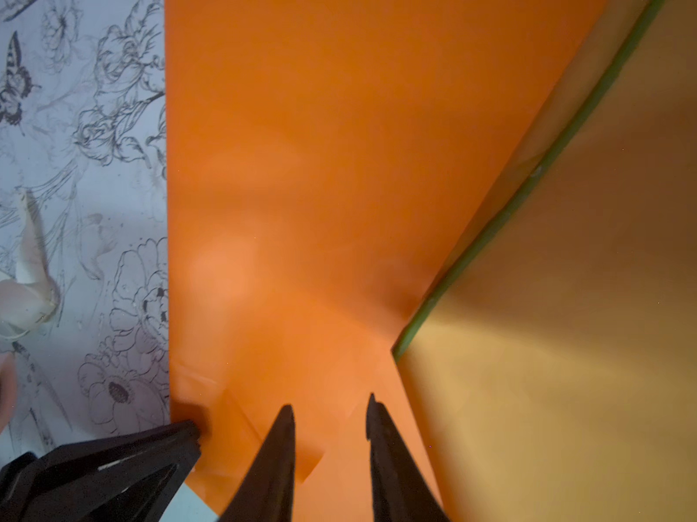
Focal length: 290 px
what correction lines the end effector up with the green stem at (554, 153)? horizontal and vertical
Just 10.2 centimetres right and 6.6 centimetres up.

how far till the fingertips are even with the green stem at (554, 153)
About 7.4 centimetres.

